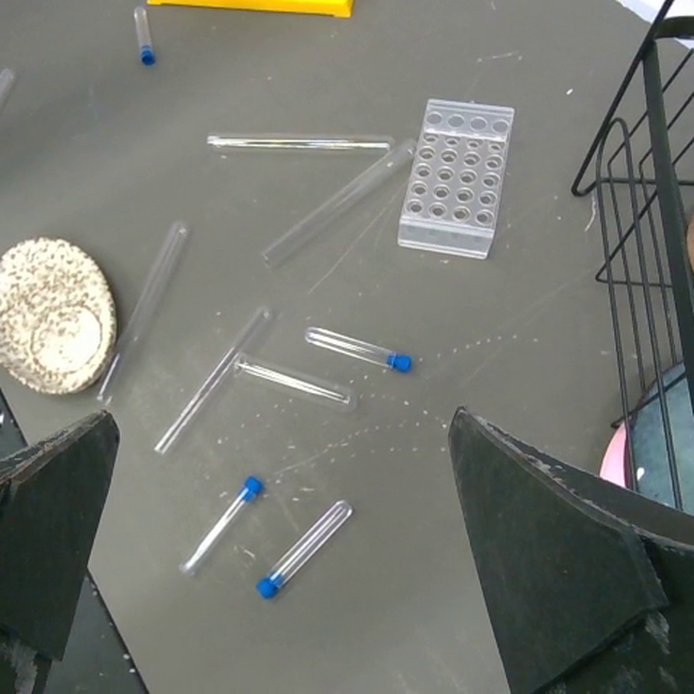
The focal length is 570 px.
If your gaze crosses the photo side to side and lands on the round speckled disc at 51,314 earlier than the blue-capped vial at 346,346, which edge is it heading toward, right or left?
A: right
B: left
A: right
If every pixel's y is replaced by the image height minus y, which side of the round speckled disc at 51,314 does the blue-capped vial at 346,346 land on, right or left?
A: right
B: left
A: right
